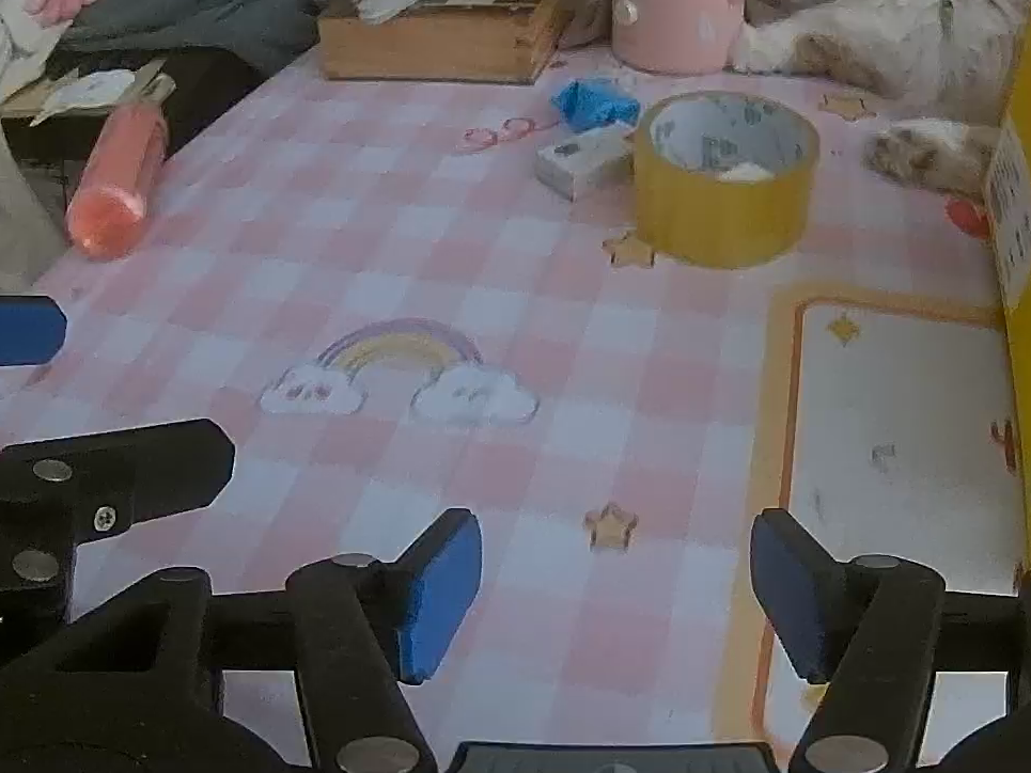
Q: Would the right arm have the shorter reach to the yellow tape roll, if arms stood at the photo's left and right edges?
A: Yes.
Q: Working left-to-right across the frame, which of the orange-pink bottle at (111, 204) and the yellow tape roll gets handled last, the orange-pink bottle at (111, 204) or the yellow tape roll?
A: The yellow tape roll.
